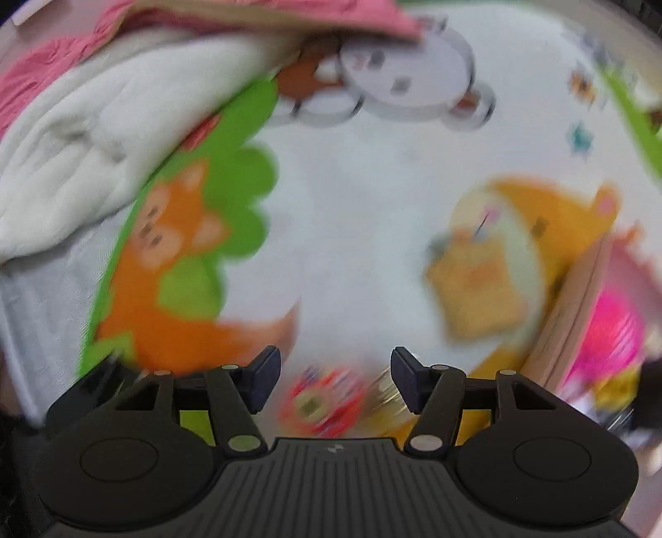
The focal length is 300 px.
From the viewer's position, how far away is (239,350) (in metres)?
0.21

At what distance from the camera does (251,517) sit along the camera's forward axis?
0.04 metres

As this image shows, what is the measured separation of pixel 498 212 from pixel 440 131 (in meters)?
0.10

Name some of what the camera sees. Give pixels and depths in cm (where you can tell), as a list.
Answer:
- pink ball [608,335]
- pink box [579,311]: 15.3 cm
- tan plush pouch [478,286]: 20.6 cm

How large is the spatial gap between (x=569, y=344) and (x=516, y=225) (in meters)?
0.14

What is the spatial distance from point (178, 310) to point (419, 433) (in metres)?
0.22

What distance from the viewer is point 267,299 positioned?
231 millimetres

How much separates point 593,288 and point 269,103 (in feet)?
1.10

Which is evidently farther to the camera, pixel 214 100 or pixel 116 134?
pixel 214 100

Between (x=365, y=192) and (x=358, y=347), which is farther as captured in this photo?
(x=365, y=192)

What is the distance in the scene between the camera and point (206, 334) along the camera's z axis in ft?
0.72

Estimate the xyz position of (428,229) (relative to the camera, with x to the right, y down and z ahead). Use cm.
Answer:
(7.7, -4.2, 24.7)

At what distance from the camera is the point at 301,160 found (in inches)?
10.62

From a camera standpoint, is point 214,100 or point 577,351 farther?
point 214,100

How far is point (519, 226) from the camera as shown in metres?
0.25

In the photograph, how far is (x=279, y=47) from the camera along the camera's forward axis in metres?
0.29

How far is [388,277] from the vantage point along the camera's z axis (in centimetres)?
23.3

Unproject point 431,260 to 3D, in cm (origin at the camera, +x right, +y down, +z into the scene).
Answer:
(7.3, -1.5, 22.8)
